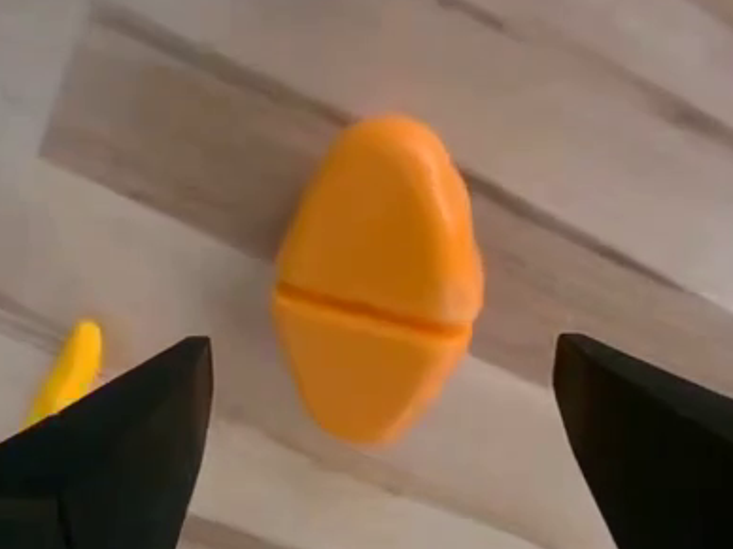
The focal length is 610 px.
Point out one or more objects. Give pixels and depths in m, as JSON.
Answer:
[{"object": "orange wedge", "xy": [376, 283], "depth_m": 0.123}]

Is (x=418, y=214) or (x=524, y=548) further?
(x=524, y=548)

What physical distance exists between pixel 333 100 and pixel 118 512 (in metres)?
0.099

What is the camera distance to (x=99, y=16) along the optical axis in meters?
0.127

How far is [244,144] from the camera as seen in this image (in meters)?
0.141

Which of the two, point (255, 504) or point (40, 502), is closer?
point (40, 502)

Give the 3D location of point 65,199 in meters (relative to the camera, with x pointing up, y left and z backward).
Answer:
(0.018, 0.073, -0.143)

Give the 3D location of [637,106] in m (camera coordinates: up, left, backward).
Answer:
(0.039, -0.062, -0.144)

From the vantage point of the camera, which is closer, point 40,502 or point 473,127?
point 40,502

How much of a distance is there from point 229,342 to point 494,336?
7.1cm

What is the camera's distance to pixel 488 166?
148mm

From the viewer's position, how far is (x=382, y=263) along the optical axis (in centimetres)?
12.1

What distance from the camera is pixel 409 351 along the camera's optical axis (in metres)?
0.126

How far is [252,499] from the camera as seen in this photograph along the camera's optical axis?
0.184 metres

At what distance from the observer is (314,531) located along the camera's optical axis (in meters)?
0.191

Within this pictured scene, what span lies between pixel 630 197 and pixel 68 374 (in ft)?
0.478

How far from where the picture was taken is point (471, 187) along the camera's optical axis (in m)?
0.150
